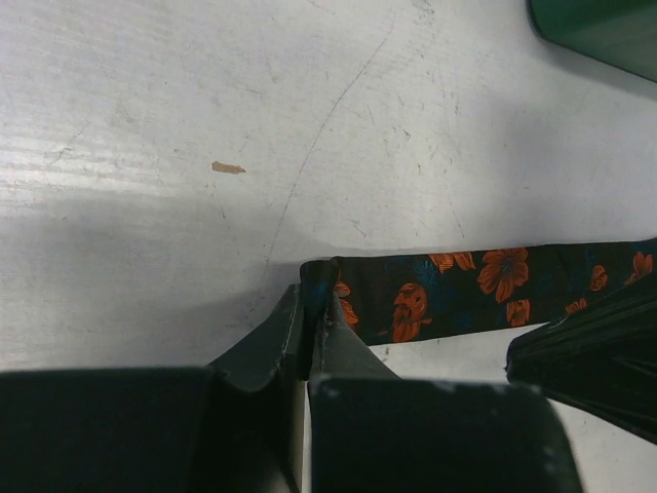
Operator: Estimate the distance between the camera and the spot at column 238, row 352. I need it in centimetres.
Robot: 8.5
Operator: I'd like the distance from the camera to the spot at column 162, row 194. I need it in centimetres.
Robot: 13.8
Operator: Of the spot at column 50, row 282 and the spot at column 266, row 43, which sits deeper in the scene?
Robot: spot at column 266, row 43
